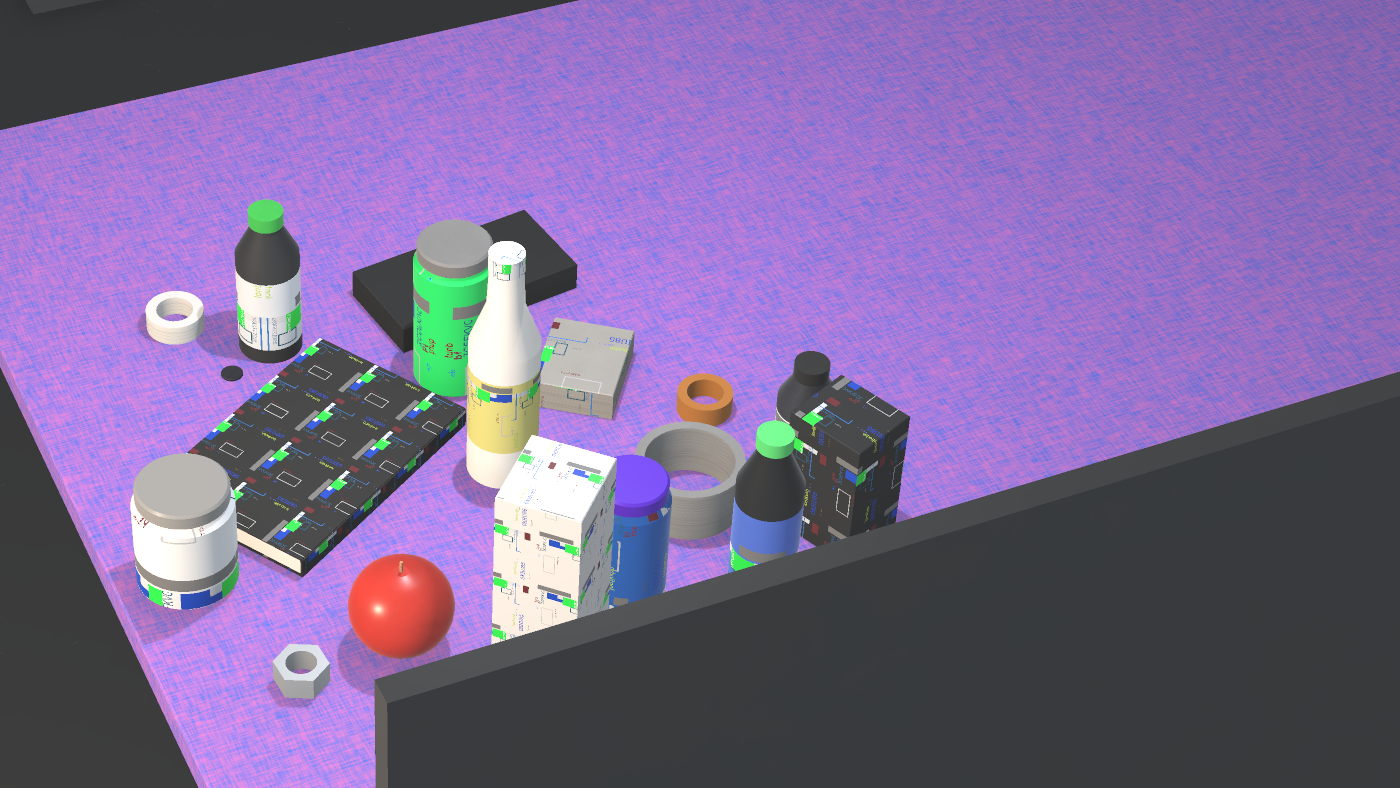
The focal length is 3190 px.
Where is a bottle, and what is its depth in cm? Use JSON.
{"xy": [268, 287], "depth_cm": 271.9}
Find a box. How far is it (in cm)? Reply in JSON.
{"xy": [848, 460], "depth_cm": 256.2}
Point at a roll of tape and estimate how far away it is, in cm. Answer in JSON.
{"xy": [175, 328], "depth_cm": 277.6}
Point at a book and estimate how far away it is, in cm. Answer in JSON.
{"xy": [324, 451], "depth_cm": 267.0}
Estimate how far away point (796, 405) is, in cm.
264.1
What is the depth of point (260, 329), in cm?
275.1
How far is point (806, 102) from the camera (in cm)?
310.7
